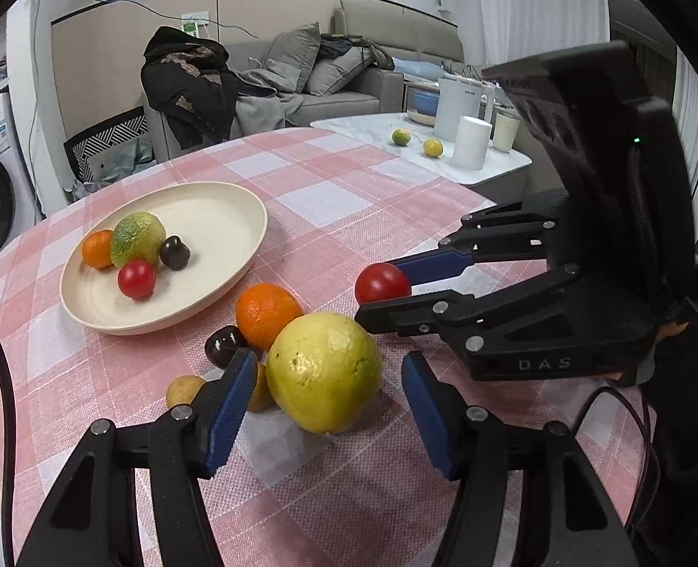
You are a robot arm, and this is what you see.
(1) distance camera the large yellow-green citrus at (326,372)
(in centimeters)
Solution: About 12.7 cm
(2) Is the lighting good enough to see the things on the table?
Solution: Yes, the room is evenly lit and the things on the table are easy to see.
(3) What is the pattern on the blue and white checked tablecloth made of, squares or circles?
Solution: Squares, but the cloth is pink and white.
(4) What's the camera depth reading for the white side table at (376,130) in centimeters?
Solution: About 100.1 cm
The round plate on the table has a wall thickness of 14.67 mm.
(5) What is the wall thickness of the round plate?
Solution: 14.67 mm
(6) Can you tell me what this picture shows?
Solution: Black grippers are working over a table with fruit and a plate on it, with a sofa piled with clothes in the background.
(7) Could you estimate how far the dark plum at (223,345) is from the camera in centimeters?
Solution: About 17.7 cm
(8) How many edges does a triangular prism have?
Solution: Nine edges
